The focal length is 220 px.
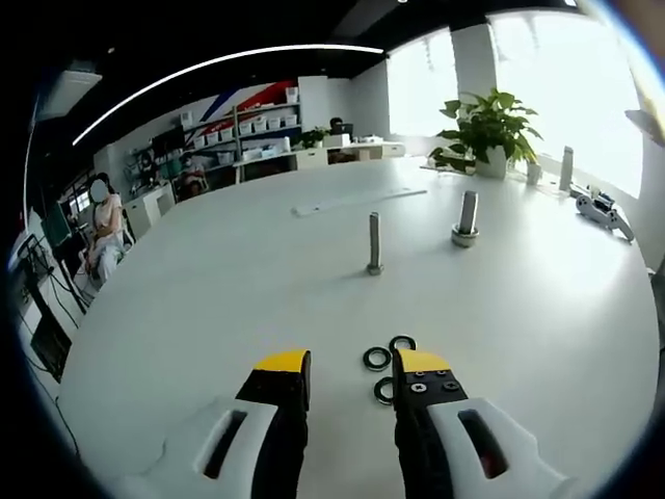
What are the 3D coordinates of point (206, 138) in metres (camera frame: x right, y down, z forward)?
(-2.809, -2.273, 3.266)

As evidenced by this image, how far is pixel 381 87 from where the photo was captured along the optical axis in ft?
10.789

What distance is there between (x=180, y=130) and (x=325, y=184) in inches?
143.91

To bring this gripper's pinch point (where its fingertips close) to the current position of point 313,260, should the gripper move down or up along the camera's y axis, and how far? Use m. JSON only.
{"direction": "up", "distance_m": 0.042}

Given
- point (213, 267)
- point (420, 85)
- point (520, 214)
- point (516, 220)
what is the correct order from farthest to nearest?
point (420, 85) > point (520, 214) > point (516, 220) > point (213, 267)

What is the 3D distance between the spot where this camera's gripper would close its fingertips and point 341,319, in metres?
0.035

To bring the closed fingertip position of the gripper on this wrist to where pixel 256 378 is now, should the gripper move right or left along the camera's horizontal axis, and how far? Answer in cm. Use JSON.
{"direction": "left", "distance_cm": 3.5}

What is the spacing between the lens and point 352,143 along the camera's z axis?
8.945 ft

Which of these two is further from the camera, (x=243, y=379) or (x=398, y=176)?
(x=398, y=176)

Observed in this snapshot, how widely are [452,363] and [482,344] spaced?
0.029m

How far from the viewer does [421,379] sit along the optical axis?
74mm

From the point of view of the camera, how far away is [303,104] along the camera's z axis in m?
3.674

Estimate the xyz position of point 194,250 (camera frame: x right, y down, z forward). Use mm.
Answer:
(-242, -4, 288)

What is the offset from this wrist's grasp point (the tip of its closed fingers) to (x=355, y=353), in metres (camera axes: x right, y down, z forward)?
(0.008, 0.015, 0.007)

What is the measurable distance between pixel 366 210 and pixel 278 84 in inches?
188.21

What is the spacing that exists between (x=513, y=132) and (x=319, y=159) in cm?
242.9

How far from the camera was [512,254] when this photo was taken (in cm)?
21.1

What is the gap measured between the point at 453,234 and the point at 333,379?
8.42 inches

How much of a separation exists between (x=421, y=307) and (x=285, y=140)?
3082mm

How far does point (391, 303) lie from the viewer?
0.171m

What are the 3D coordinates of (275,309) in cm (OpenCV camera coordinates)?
(-5.9, 4.7, 17.2)

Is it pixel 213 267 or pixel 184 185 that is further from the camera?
pixel 184 185

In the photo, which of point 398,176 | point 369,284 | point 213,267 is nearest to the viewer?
point 369,284

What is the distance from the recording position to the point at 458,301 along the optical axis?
16.1 cm

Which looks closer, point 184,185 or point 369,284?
point 369,284

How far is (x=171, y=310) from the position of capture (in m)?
0.168

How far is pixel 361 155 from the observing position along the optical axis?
291.6cm
